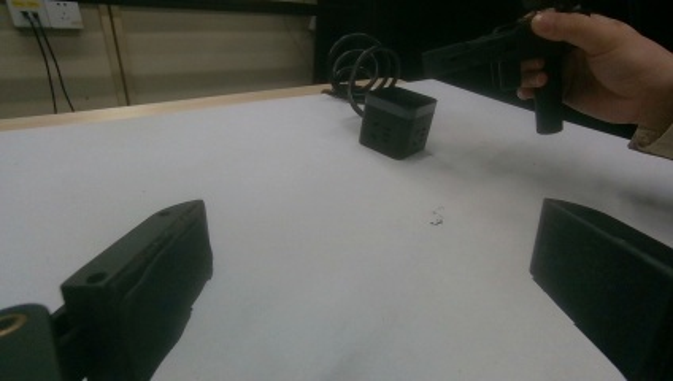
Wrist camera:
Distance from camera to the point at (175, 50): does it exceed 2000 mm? No.
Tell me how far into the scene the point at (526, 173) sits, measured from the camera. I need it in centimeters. Estimated at 37.0 cm.
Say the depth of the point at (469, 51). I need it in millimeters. Maybe 305 mm.
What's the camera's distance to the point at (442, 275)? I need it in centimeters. About 22.1 cm.
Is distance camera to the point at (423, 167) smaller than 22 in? Yes.
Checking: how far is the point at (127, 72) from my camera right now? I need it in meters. I'd say 1.271 m.
